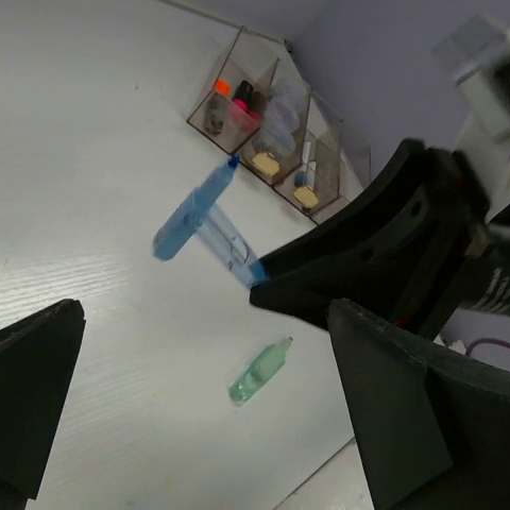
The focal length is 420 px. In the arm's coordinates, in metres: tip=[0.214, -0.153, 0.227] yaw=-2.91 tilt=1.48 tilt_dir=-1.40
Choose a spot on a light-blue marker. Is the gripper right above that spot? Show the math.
Light-blue marker: pixel (200, 217)
Spot straight below the gripper: (35, 418)
Gap right in the picture ≈ 0.018 m
Gap up in the picture ≈ 0.071 m
Picture right, in the arm's axes = (cos(yaw), sin(yaw)) = (cos(-2.91), sin(-2.91)) = (-0.973, -0.230)
Picture up, in the arm's axes = (-sin(yaw), cos(yaw)) = (0.230, -0.973)
Move = gap right · picture right + gap up · picture up = 0.018 · (-0.973, -0.230) + 0.071 · (0.230, -0.973) = (-0.001, -0.073) m
New position = tip + move = (0.214, -0.153) + (-0.001, -0.073) = (0.213, -0.226) m
Length of the move = √((-0.001)² + (-0.073)²) = 0.073 m
Lined up (within 0.02 m)? 0.073 ≥ 0.02, so no
